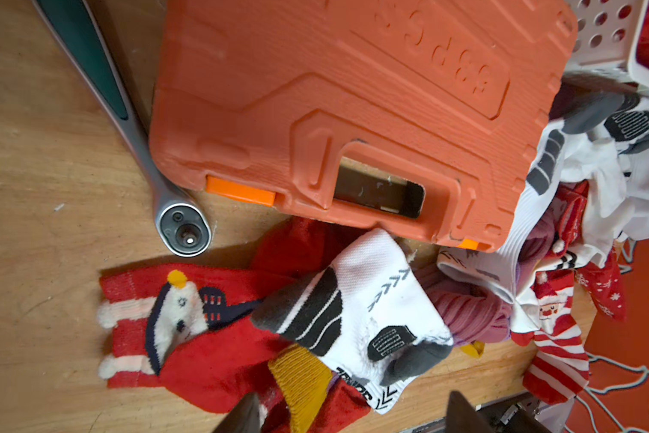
Does the robot need to move its hand up or down, as its camera sees things, to point at the white basket at x=610, y=14? Reply in plain English.
=> Up in the wrist-cam view.
how much further does the gripper need to advance to be level with the white basket at x=610, y=14
Measure in mm. Reply in plain English.
=> The white basket at x=610, y=14: 221 mm.
Is the pointing axis of your fingers within 50 mm of the metal ratchet? Write 1 for yes and 0 for no.
=> 0
Along the line the hand is pointing, how far ahead of the fingertips does the metal ratchet lie (mm)? Reply in plain English.
=> Looks like 92 mm.
Could you work out how far sideways the hand has to go to line up with the white basket at x=610, y=14 (mm)? Reply in plain English.
=> Maybe 208 mm to the right.
